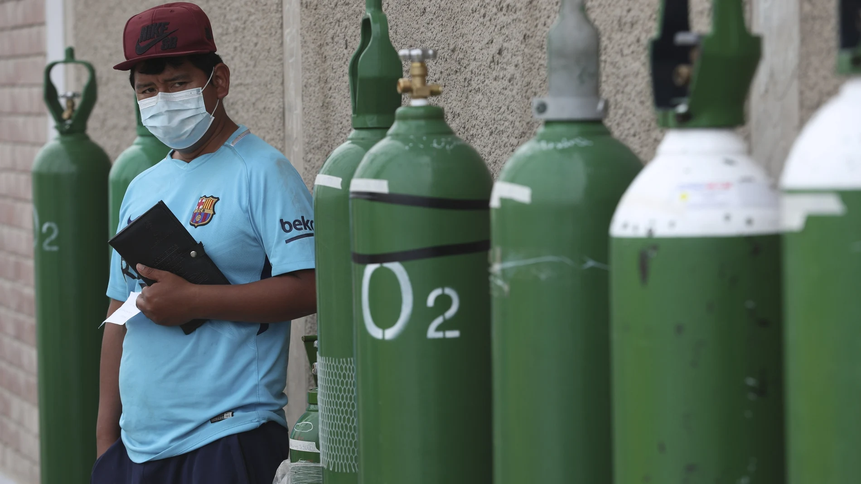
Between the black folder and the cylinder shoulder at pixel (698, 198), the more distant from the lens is the black folder.
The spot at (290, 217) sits 3.30 m from the camera.
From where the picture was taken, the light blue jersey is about 3.35 m away.
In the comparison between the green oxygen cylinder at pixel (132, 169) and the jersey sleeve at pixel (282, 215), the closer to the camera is the jersey sleeve.
